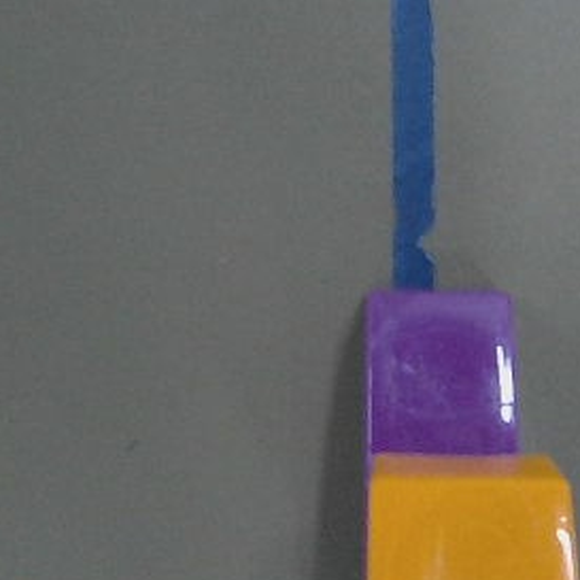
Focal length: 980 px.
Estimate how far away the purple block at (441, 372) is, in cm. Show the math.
Actual size ~ 3.0 cm
Endpoints: (368, 372), (513, 372)
Size in the image = 513 - 368 = 145 px
Distance from the camera = focal length * actual size / size in the image = 980 * 3.0 / 145 = 20.3 cm
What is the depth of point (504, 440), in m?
0.200
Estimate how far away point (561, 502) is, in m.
0.177
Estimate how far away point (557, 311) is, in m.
0.228
